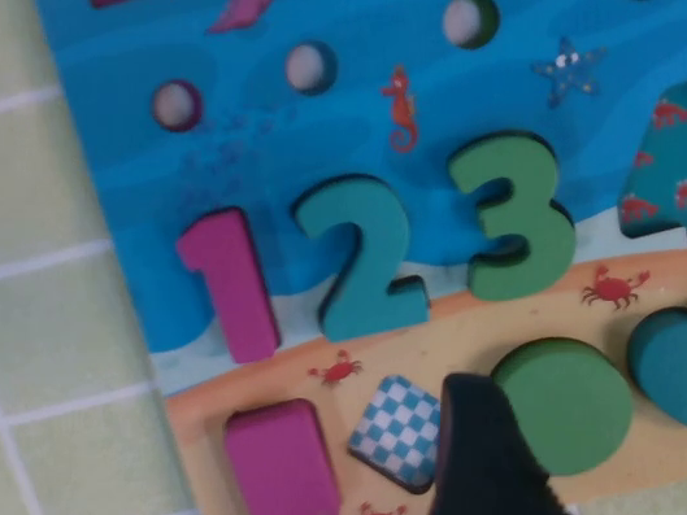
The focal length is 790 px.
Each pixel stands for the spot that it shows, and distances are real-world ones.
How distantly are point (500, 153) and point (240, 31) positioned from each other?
0.067 m

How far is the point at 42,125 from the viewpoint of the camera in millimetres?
197

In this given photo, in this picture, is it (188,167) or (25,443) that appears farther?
(25,443)

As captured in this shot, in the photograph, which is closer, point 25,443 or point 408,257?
point 408,257

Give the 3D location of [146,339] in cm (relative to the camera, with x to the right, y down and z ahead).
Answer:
(-5.0, 2.1, 20.1)

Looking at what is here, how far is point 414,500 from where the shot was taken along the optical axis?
211 millimetres

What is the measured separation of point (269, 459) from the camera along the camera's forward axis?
0.198 m

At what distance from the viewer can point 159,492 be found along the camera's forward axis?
8.49 inches

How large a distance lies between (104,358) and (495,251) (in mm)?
105

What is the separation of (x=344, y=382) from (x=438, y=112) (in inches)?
2.81

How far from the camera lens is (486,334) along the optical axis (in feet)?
0.650

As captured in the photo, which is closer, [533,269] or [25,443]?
[533,269]

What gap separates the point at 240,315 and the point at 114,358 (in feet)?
0.136

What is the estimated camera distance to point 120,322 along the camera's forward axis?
0.206 meters

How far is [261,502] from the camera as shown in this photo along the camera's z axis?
0.201 metres

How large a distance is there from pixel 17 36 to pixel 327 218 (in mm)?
88

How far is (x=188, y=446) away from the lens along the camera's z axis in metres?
0.207

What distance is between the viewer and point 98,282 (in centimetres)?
20.4

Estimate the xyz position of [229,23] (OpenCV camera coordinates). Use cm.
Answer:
(-2.7, -5.5, 18.5)

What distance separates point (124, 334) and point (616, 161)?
0.130 m

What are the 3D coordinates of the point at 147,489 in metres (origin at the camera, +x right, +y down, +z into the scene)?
(-0.054, 0.064, 0.216)
